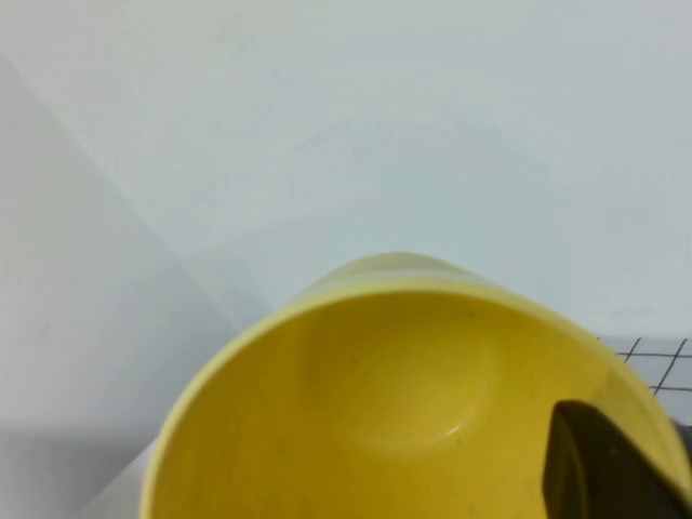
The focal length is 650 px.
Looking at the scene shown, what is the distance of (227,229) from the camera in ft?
2.61

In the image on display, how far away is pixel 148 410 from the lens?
86.9 centimetres

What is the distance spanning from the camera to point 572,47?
0.48m

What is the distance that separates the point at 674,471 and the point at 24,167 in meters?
0.84

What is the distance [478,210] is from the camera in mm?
607

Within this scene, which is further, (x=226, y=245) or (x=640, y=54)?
(x=226, y=245)

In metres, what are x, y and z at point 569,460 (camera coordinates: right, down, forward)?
(0.035, 0.029, 0.099)

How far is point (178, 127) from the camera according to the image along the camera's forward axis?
71.5 centimetres

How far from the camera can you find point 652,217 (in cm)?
53.5

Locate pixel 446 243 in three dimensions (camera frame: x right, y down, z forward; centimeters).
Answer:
(10.8, -2.3, 65.2)

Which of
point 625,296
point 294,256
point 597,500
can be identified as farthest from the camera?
point 294,256

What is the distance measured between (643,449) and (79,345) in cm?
80.5

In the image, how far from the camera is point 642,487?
0.276 ft

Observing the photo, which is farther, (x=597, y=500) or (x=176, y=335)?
(x=176, y=335)

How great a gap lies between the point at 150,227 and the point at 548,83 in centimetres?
55.3

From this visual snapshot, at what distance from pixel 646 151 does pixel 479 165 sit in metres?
0.13

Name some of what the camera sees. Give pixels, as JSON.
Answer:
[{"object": "cup", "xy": [368, 433]}]

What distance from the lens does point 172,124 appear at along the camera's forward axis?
717 mm
